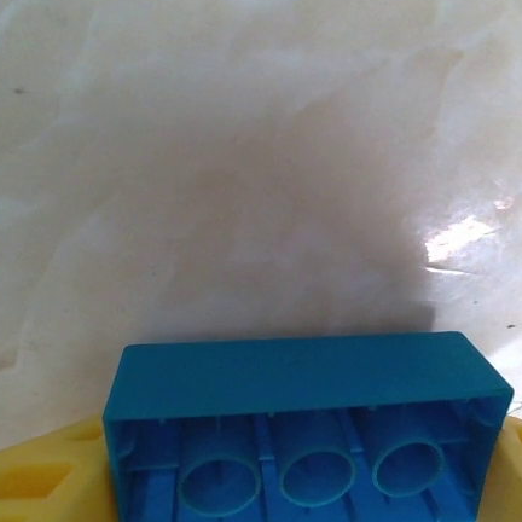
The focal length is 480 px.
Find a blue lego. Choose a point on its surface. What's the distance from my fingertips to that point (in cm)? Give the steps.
Where the fingertips would meet: pixel (307, 439), depth ≈ 9.4 cm
Blue lego: pixel (280, 442), depth ≈ 7.8 cm
Ahead = object depth − fingertip depth = 7.8 − 9.4 = -1.6 cm
Right of the fingertips ≈ -0.5 cm
Down from the fingertips ≈ -0.5 cm
Straight-line distance = √(ahead² + right² + down²) = √((-1.6)² + (-0.5)² + (-0.5)²) = 1.7 cm
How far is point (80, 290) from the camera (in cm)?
8.2
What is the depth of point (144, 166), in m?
0.076
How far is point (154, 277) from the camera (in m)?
0.084
